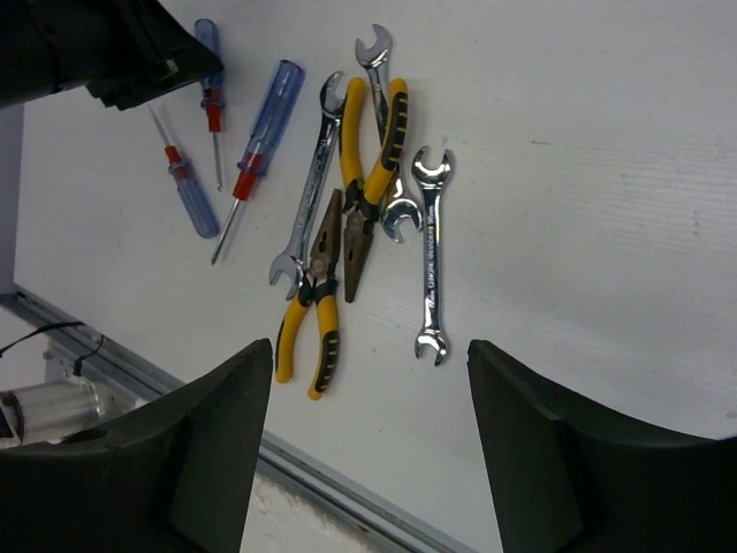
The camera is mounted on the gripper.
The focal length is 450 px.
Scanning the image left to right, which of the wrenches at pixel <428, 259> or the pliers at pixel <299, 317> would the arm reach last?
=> The wrenches
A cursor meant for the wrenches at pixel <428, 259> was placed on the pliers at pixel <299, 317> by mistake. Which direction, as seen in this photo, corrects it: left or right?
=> Right
